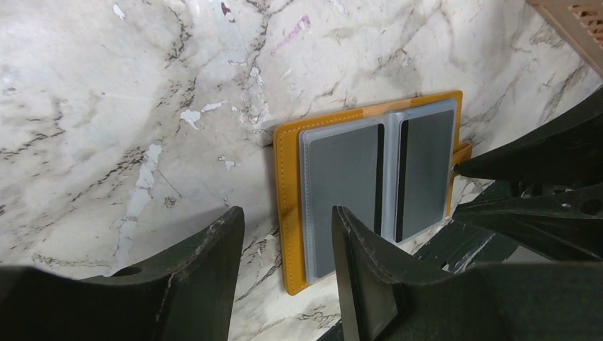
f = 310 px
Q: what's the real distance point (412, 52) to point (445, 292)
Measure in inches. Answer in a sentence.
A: Measured in 3D, the distance from point (412, 52) to point (445, 292) is 7 inches.
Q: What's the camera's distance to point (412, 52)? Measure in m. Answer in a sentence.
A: Relative to the camera, point (412, 52) sits at a depth of 0.19 metres.
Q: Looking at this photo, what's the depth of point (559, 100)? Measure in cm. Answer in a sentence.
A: Measured from the camera, point (559, 100) is 33 centimetres away.
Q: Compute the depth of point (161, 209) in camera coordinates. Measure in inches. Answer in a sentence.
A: Measured from the camera, point (161, 209) is 5 inches away.
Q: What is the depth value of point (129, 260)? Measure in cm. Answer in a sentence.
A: Seen from the camera, point (129, 260) lies at a depth of 13 centimetres.
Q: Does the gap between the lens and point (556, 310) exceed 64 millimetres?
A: no
